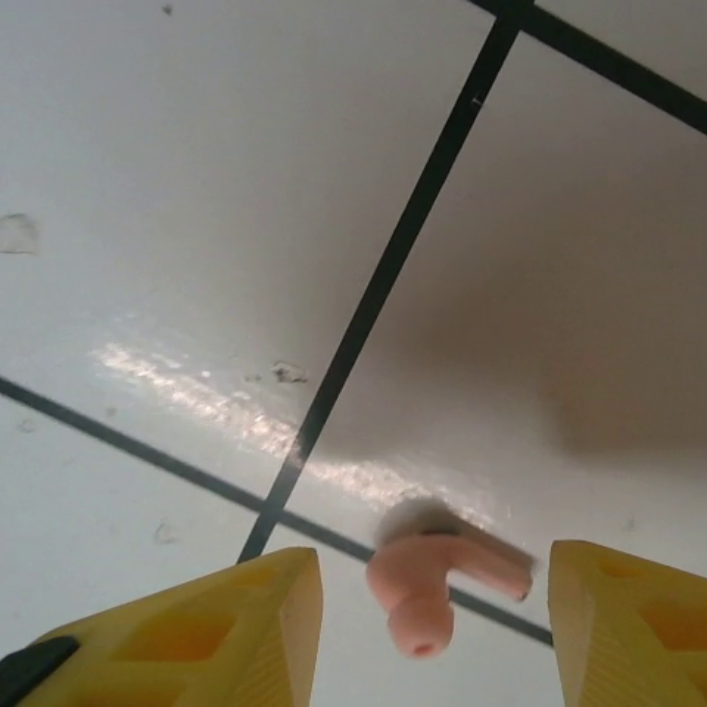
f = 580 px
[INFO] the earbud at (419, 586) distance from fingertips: 16mm
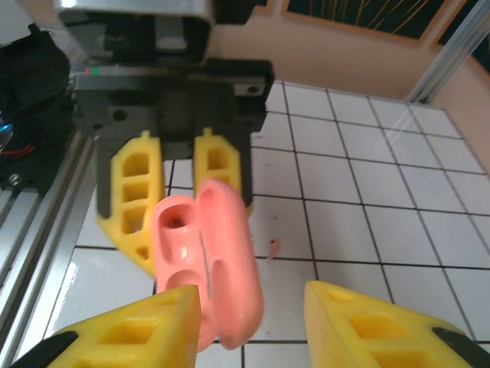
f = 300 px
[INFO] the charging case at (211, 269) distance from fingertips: 24mm
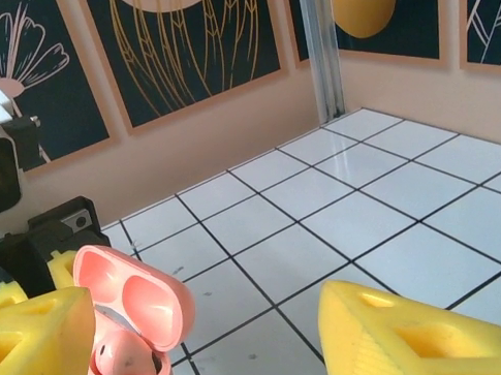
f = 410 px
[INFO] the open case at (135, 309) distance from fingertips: 53mm
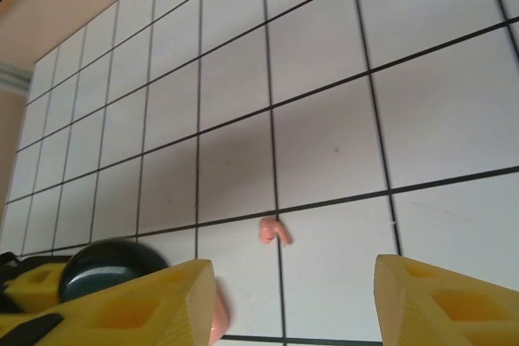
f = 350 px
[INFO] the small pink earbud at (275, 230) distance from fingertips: 206mm
